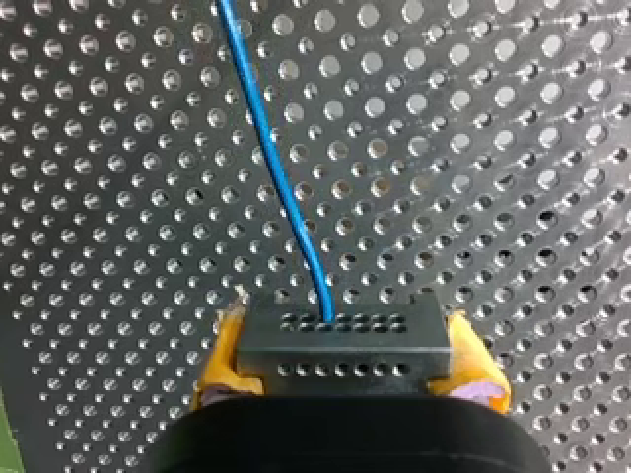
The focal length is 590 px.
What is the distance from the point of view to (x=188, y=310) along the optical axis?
348mm

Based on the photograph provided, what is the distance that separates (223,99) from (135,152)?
0.06 metres

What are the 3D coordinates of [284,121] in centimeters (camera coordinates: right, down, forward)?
(-1.5, -5.7, 29.6)

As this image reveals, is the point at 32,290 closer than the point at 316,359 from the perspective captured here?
No

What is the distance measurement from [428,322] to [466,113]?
18.3cm

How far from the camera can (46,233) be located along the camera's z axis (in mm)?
347

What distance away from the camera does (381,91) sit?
0.28 meters

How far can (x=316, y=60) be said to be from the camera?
11.16 inches

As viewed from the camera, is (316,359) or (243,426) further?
(316,359)

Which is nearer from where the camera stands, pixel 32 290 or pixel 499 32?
pixel 499 32

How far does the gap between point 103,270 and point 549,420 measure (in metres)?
0.27

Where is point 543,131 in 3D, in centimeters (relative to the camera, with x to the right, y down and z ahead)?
(10.6, -4.9, 27.4)

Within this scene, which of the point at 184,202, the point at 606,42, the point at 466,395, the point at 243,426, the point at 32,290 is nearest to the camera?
the point at 243,426

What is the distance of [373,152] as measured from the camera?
29.5 cm

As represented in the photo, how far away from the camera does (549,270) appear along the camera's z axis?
297 mm

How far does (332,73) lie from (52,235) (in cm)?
18.7

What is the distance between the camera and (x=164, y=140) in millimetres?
316

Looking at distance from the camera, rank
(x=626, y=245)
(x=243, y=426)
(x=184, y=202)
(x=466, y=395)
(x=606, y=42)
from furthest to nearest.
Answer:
(x=184, y=202) → (x=626, y=245) → (x=606, y=42) → (x=466, y=395) → (x=243, y=426)

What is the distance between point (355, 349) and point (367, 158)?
0.20 meters

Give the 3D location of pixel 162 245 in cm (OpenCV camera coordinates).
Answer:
(-8.5, 0.5, 33.5)

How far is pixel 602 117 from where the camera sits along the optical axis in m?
0.27

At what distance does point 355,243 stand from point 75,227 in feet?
0.53

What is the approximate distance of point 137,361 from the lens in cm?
37.0
